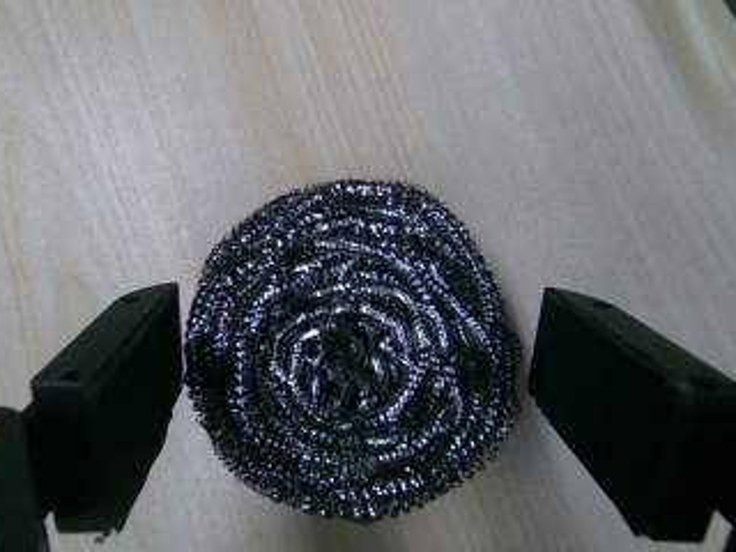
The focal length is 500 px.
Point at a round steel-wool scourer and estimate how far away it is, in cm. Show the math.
Location: (410, 364)
Edges: (286, 197), (409, 509)
Apparent span = sqrt((409 - 286)**2 + (509 - 197)**2) = 335 px
True span ~ 5.7 cm
Depth = focal length * true span / apparent span = 500 * 5.7 / 335 = 8.5 cm
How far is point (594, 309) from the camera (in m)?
0.08
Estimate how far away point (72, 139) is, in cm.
12.6
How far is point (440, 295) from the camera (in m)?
0.08
